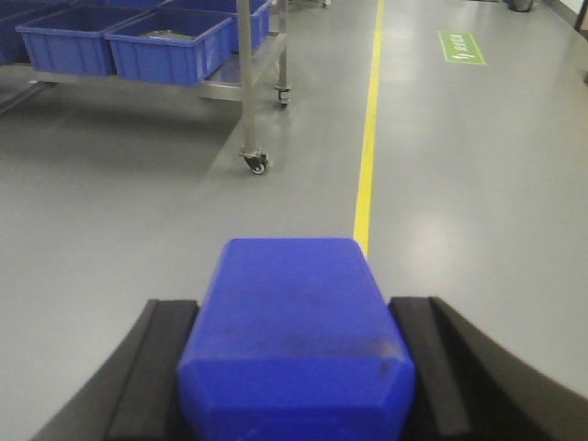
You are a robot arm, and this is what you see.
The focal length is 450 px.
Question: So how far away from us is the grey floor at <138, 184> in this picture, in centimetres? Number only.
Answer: 186.3

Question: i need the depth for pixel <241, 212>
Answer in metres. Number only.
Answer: 1.724

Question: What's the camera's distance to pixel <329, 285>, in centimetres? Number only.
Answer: 10.9

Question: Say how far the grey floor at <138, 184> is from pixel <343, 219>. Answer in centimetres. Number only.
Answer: 84.6

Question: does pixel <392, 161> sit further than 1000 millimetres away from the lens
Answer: yes

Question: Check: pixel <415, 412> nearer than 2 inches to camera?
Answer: no

